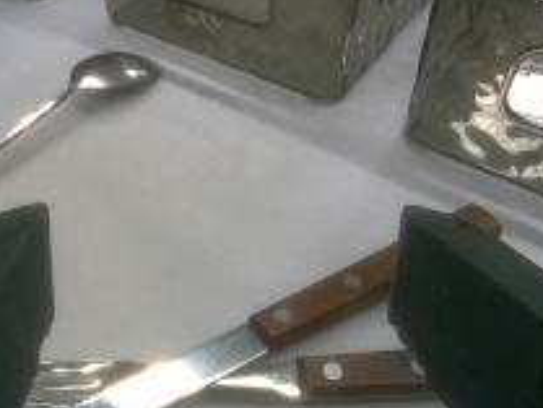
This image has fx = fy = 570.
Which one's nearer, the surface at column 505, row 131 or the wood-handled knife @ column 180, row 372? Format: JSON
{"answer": "wood-handled knife @ column 180, row 372"}
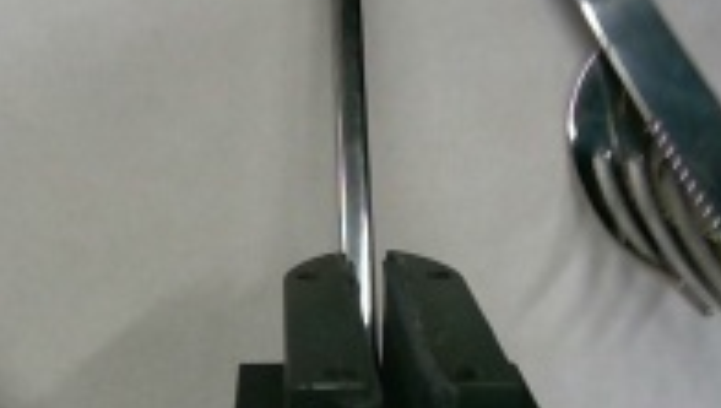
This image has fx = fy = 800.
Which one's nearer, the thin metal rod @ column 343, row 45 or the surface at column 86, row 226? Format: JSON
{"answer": "surface at column 86, row 226"}
